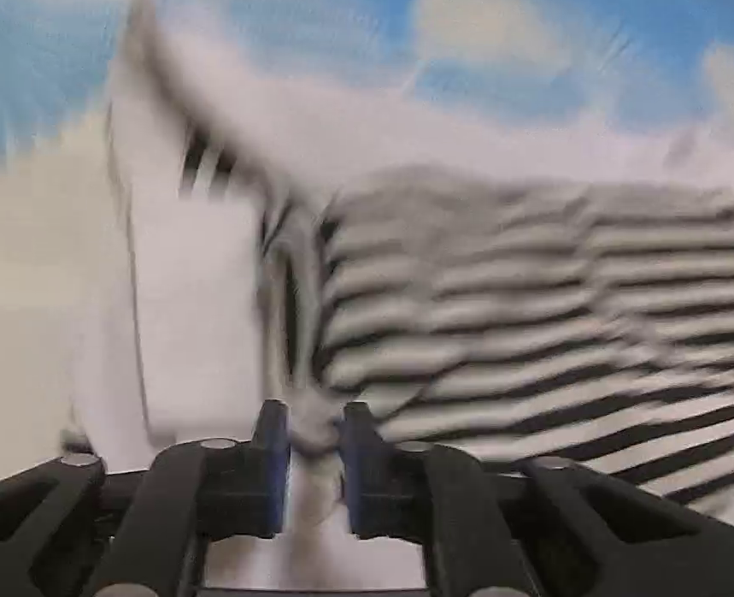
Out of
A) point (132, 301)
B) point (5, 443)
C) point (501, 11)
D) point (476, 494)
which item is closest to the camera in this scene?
point (476, 494)

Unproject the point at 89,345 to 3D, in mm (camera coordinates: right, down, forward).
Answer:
(-99, 18, 212)

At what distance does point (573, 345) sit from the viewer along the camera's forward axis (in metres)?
0.232

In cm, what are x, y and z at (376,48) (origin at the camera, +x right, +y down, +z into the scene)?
(0.7, -15.3, 36.8)

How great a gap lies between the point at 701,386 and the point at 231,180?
0.218 m

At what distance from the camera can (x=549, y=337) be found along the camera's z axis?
0.754 feet

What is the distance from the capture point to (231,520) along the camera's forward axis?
0.306 feet

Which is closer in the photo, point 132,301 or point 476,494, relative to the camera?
point 476,494

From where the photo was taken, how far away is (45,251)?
22.8cm

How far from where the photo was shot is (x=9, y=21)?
11.53 inches

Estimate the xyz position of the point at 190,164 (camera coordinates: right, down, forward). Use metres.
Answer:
(-0.076, -0.058, 0.262)

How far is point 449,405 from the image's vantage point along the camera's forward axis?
0.207 metres

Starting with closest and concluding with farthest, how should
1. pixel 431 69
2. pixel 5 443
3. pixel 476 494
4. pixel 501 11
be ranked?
pixel 476 494 → pixel 5 443 → pixel 431 69 → pixel 501 11

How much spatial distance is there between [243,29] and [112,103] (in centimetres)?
10.3

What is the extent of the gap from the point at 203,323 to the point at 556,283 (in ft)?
0.442

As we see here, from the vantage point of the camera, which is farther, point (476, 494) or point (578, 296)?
point (578, 296)

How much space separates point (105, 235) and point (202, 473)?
0.578 feet

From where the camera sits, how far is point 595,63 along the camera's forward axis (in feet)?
1.471

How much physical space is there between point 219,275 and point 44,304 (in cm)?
6.9

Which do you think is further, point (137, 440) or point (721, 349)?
point (721, 349)

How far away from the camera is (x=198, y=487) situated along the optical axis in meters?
0.088

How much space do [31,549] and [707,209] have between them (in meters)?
0.308

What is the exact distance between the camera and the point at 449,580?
65 millimetres
